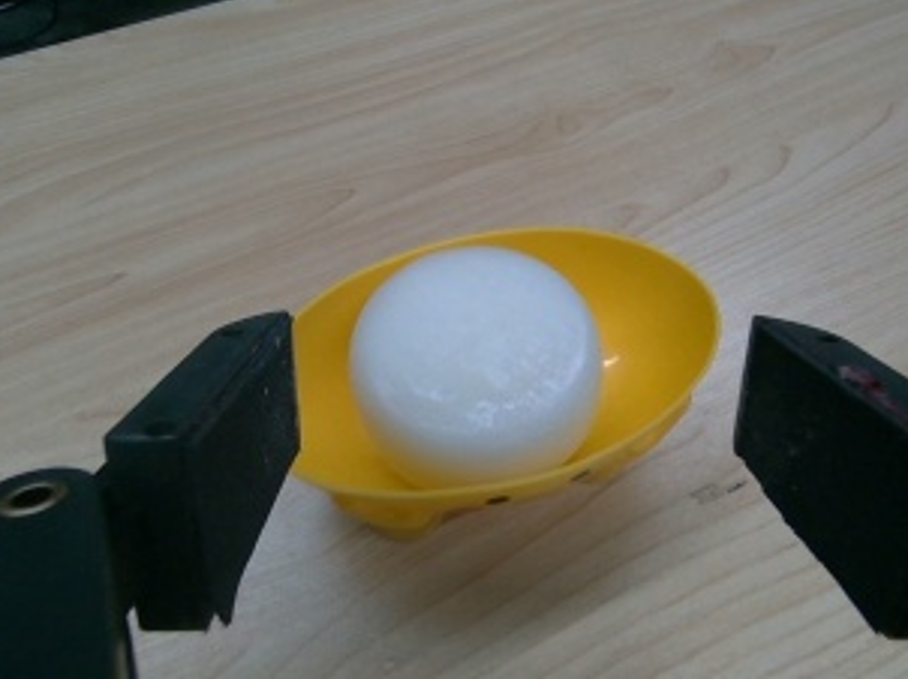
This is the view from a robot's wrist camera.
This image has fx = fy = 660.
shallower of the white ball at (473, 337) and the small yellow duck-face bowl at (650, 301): the white ball
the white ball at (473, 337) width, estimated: 0.06m
